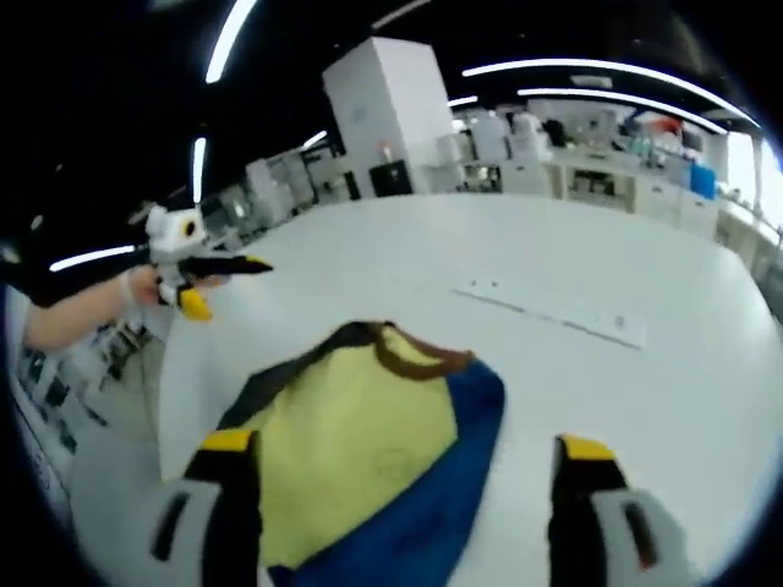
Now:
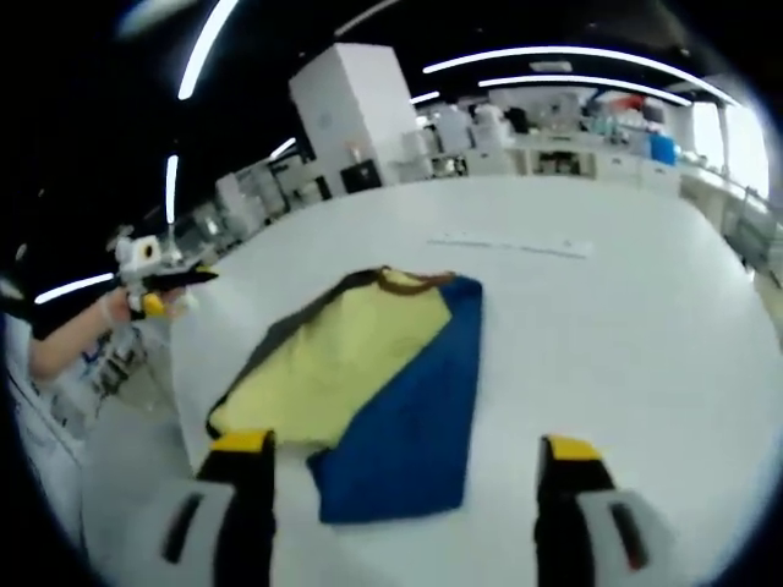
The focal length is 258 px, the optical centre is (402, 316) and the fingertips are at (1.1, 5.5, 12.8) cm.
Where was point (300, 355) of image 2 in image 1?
[275, 429]
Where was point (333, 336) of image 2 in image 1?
[314, 417]
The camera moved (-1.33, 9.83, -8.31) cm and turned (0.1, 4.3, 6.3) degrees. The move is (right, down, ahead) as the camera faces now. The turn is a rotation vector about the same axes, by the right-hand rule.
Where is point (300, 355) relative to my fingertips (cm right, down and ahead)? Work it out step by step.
Same point in image 1: (275, 429)
Lens distortion: too large to triangulate
Depth ≈ 32.5 cm
Right of the camera ≈ -13.7 cm
Down from the camera ≈ 5.1 cm
Offset = (right, down, depth) − fingertips = (-13.7, 5.1, 32.5) − (1.1, 5.5, 12.8) = (-14.8, -0.4, 19.7) cm
Between the fingers? no
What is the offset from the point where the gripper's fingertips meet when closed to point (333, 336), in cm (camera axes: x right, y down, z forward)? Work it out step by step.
Same point in image 1: (314, 417)
Lens distortion: too large to triangulate
Depth ≈ 33.7 cm
Right of the camera ≈ -9.2 cm
Down from the camera ≈ 2.7 cm
Offset = (right, down, depth) − fingertips = (-9.2, 2.7, 33.7) − (1.1, 5.5, 12.8) = (-10.3, -2.8, 20.9) cm
Between the fingers? no
